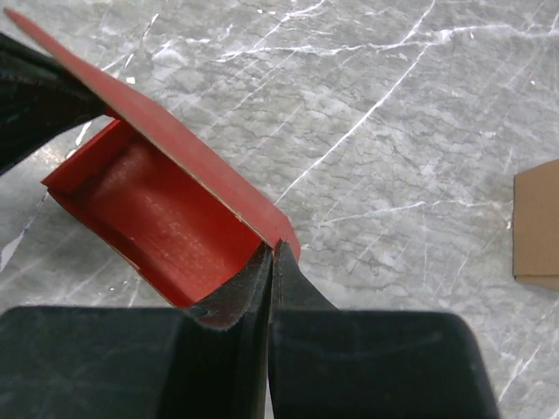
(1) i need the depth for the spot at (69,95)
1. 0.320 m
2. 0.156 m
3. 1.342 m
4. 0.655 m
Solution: 2
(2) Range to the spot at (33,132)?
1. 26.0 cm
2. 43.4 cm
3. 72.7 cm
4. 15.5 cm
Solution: 4
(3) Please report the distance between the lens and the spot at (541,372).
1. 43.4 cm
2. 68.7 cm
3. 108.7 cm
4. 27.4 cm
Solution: 4
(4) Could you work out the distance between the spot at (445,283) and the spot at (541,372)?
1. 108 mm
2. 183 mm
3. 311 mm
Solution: 1
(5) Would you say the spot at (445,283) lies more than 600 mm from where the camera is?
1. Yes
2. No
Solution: 2
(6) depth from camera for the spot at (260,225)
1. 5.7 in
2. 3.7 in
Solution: 1
